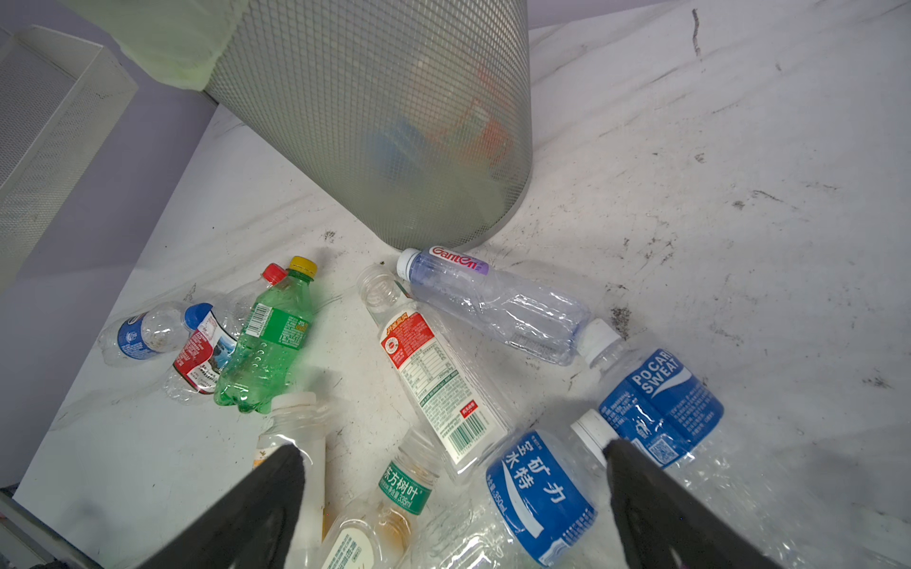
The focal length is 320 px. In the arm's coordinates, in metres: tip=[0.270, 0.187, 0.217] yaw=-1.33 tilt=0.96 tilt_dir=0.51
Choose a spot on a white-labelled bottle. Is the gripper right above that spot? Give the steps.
White-labelled bottle: at (457, 399)
Where the gripper would land: (522, 446)
Gap right in the image ≈ -0.042 m
Gap up in the image ≈ 0.029 m
Image right, in the arm's axes = (cos(yaw), sin(yaw)) = (cos(-1.33), sin(-1.33)) = (0.238, -0.971)
Image up, in the arm's axes = (-sin(yaw), cos(yaw)) = (0.971, 0.238)
Move = gap right × image right + gap up × image up = -0.042 × (0.238, -0.971) + 0.029 × (0.971, 0.238) = (0.018, 0.048) m
Goal = tip + move = (0.270, 0.187) + (0.018, 0.048) = (0.288, 0.235) m
Distance to move = √(0.018² + 0.048²) = 0.051 m
Lined up (within 0.02 m)? 0.051 ≥ 0.02, so no
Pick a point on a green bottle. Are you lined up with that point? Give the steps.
Green bottle: at (251, 382)
Where the gripper would land: (522, 446)
Gap right in the image ≈ -0.264 m
Gap up in the image ≈ 0.052 m
Image right, in the arm's axes = (cos(yaw), sin(yaw)) = (cos(-1.33), sin(-1.33)) = (0.238, -0.971)
Image up, in the arm's axes = (-sin(yaw), cos(yaw)) = (0.971, 0.238)
Move = gap right × image right + gap up × image up = -0.264 × (0.238, -0.971) + 0.052 × (0.971, 0.238) = (-0.012, 0.269) m
Goal = tip + move = (0.270, 0.187) + (-0.012, 0.269) = (0.258, 0.456) m
Distance to move = √((-0.012)² + 0.269²) = 0.269 m
Lined up (within 0.02 m)? 0.269 ≥ 0.02, so no
